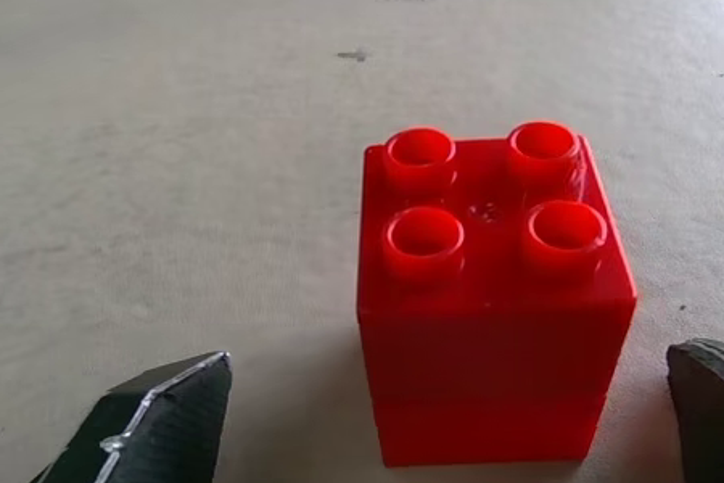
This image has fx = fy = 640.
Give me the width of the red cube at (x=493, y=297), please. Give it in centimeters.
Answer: Approximately 3.4 cm
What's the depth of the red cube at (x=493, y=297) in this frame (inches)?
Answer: Approximately 3.0 in
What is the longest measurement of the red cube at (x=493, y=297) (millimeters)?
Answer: Approximately 48 mm
